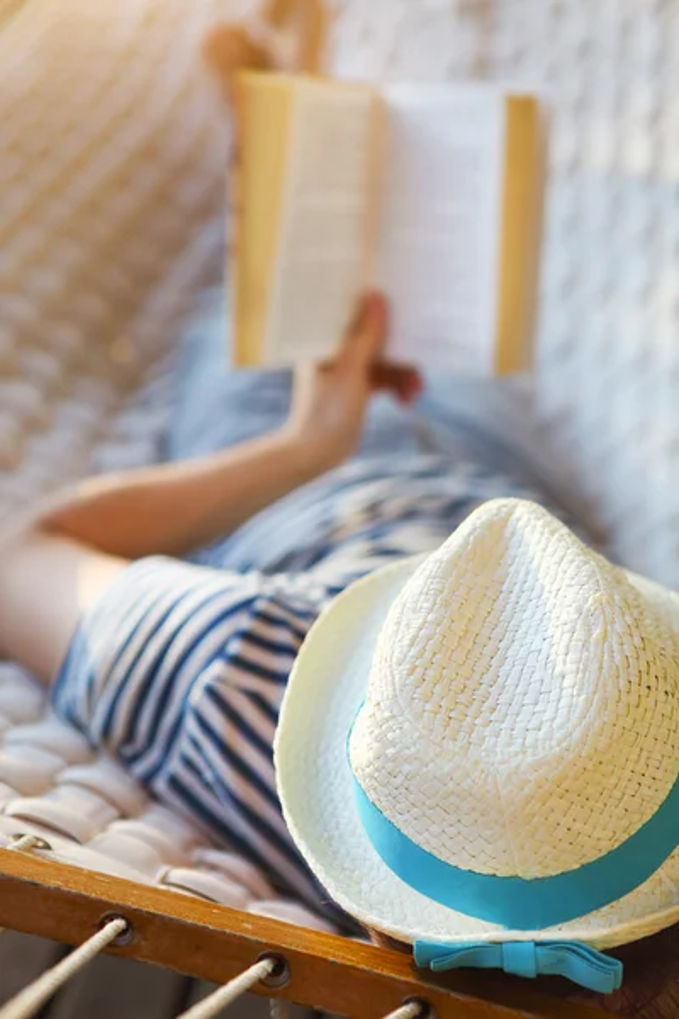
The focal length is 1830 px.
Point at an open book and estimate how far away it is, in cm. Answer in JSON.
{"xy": [387, 219], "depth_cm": 135.2}
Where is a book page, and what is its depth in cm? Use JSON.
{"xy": [323, 219], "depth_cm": 132.7}
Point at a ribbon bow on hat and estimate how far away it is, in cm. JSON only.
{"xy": [527, 960], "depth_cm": 83.8}
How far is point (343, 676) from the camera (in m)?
0.954
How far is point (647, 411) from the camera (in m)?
1.322
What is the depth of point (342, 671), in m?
0.956
